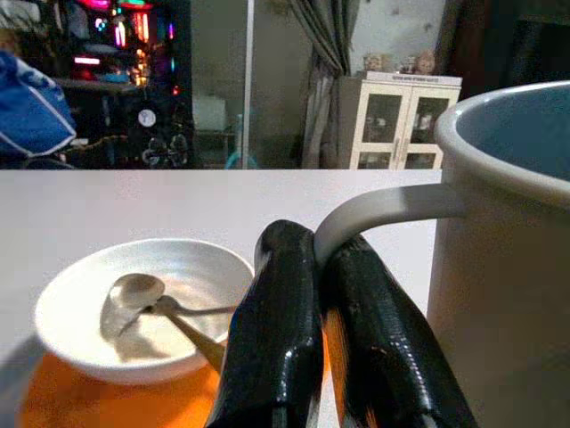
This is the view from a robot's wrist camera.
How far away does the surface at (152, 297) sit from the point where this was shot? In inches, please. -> 10.9 inches
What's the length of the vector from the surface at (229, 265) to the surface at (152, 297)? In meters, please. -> 0.064 meters
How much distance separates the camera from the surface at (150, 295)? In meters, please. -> 0.278 meters
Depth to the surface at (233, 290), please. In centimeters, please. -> 28.6 centimeters
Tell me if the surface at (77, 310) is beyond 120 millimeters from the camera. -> yes
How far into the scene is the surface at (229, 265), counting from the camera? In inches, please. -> 11.8 inches
